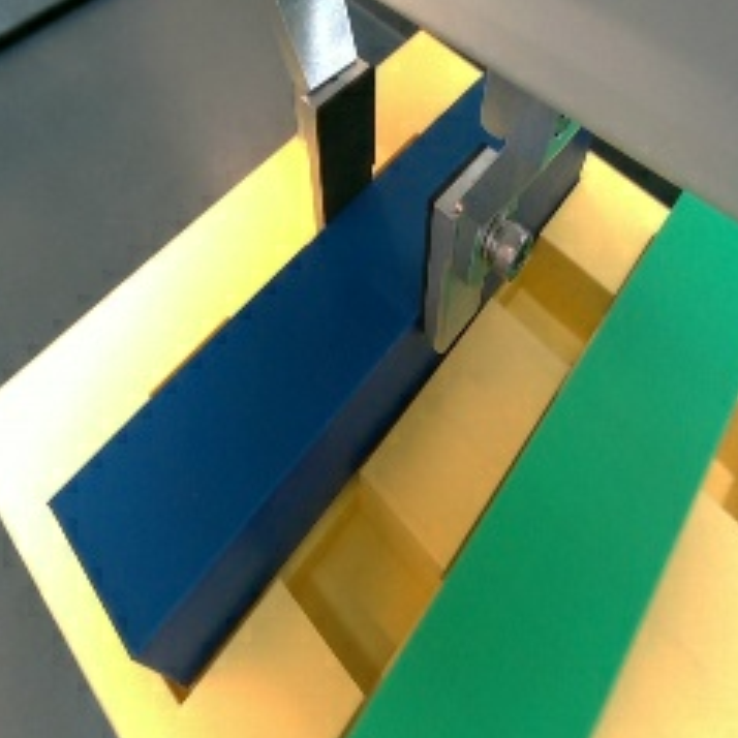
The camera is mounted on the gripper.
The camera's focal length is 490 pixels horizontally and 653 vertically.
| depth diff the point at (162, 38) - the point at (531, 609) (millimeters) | 210 |
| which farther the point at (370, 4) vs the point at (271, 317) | point at (370, 4) |
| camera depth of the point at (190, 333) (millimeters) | 163 |
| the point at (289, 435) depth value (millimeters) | 117 |
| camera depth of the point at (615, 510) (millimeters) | 115 |
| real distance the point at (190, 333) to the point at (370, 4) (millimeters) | 260 |
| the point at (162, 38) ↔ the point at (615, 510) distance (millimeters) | 338 |
